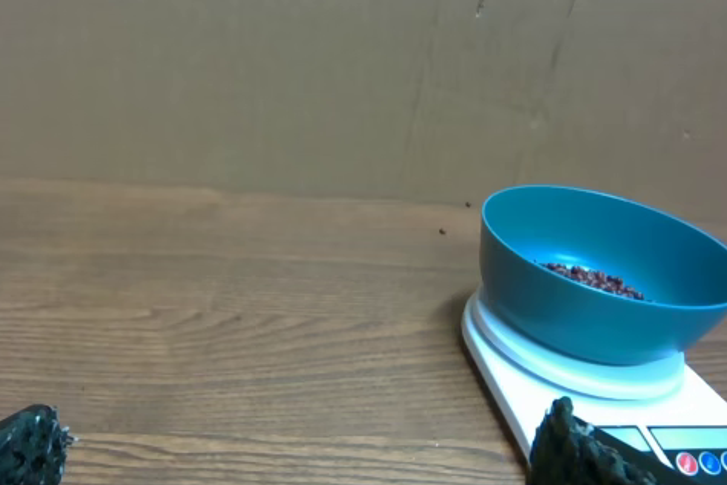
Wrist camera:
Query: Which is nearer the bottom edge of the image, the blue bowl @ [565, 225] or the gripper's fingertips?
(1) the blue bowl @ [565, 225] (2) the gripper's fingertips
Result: (2) the gripper's fingertips
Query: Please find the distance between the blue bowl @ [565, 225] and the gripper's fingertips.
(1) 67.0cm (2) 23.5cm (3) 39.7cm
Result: (3) 39.7cm
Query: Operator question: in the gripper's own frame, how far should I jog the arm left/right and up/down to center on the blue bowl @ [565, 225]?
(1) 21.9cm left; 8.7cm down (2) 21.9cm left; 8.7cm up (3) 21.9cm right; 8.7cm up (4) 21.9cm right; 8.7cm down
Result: (4) 21.9cm right; 8.7cm down
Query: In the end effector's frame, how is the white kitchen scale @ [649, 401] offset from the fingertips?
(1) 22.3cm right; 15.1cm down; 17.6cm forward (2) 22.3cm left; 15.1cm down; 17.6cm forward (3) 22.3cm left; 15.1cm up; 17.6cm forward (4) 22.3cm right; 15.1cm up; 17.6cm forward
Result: (1) 22.3cm right; 15.1cm down; 17.6cm forward
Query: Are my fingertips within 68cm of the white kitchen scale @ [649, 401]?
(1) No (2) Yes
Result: (2) Yes
